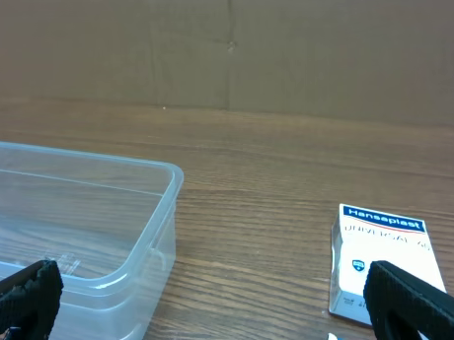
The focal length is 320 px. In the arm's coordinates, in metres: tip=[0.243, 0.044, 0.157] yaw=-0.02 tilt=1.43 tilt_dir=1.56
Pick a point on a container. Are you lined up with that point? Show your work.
Container: at (6, 205)
Spot straight below the gripper: below the picture
Gap right in the picture ≈ -0.233 m
Gap up in the picture ≈ 0.213 m
Picture right, in the arm's axes = (cos(yaw), sin(yaw)) = (cos(-0.02), sin(-0.02)) = (1.000, -0.020)
Picture up, in the arm's axes = (-sin(yaw), cos(yaw)) = (0.020, 1.000)
Move = gap right × picture right + gap up × picture up = -0.233 × (1.000, -0.020) + 0.213 × (0.020, 1.000) = (-0.229, 0.218) m
New position = tip + move = (0.243, 0.044) + (-0.229, 0.218) = (0.014, 0.262) m
Length of the move = √((-0.229)² + 0.218²) = 0.316 m
Lined up (within 0.02 m)? 0.316 ≥ 0.02, so no
